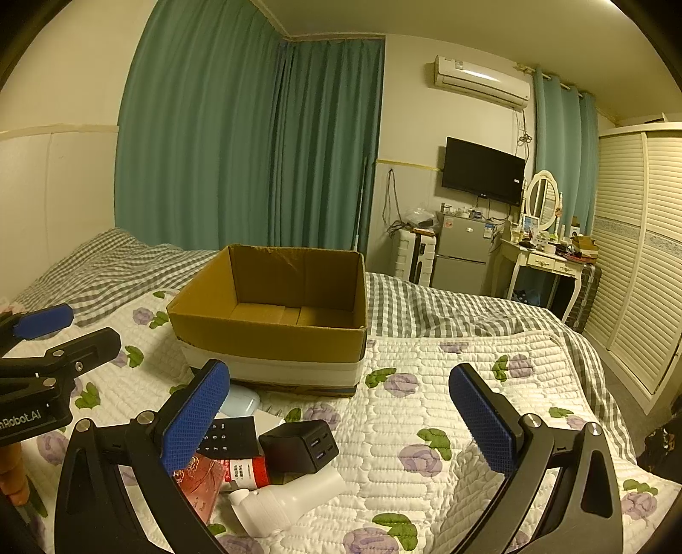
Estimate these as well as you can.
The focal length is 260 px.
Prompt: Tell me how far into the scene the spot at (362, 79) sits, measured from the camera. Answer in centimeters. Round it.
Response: about 178 centimetres

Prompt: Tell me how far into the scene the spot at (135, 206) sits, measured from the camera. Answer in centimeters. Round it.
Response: about 90 centimetres

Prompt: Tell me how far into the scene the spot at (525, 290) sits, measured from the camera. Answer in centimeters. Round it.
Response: about 186 centimetres

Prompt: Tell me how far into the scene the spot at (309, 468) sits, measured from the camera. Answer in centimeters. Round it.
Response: about 18 centimetres

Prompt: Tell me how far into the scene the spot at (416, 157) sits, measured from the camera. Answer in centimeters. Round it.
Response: about 192 centimetres

